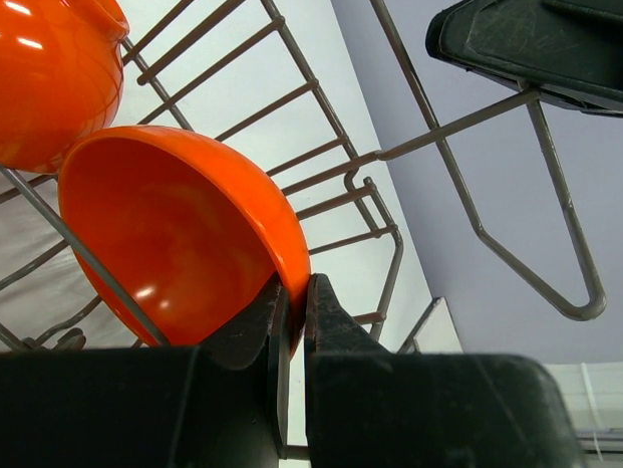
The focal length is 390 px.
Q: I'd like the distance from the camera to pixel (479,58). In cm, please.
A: 13.4 centimetres
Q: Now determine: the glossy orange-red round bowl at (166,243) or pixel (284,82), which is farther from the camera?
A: pixel (284,82)
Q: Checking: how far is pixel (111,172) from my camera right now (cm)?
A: 15.3 centimetres
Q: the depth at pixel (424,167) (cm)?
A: 72.4 centimetres
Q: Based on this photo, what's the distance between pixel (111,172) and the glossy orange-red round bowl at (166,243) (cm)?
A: 4.5 centimetres
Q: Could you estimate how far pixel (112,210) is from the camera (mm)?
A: 168 millimetres
